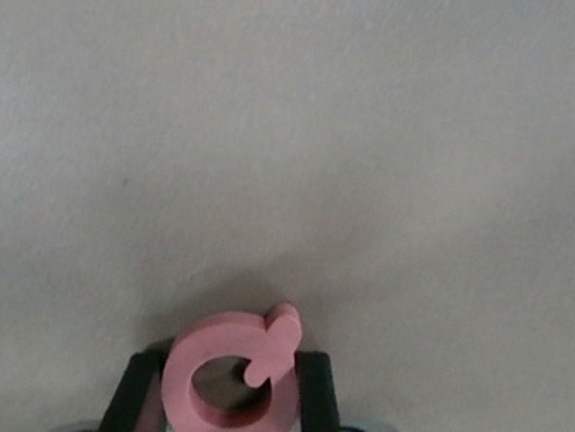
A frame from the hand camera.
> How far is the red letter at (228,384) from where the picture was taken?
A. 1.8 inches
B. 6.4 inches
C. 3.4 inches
B. 6.4 inches
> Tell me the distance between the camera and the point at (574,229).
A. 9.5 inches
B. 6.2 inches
B. 6.2 inches
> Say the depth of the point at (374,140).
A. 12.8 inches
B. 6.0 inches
B. 6.0 inches
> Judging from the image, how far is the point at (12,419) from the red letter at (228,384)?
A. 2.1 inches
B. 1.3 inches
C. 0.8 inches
A. 2.1 inches
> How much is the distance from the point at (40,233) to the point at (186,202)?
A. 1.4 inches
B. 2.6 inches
A. 1.4 inches
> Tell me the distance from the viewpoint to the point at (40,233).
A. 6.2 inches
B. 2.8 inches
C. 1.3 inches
A. 6.2 inches
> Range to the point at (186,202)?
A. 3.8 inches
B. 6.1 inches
B. 6.1 inches
